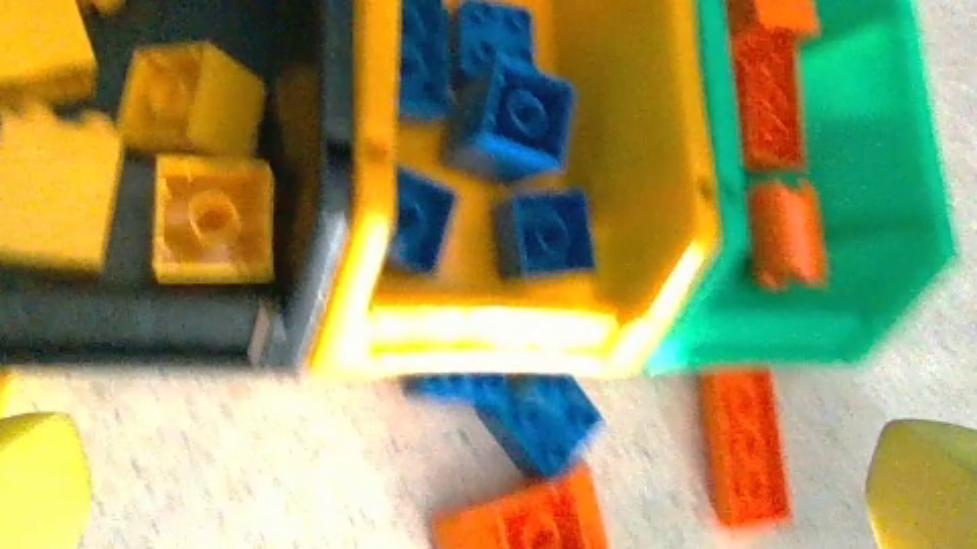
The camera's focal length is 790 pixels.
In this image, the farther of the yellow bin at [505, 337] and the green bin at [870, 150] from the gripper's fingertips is the green bin.
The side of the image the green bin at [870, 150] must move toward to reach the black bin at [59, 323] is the left.
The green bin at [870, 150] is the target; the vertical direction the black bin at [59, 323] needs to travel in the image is up.
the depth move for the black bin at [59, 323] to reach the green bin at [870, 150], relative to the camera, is farther
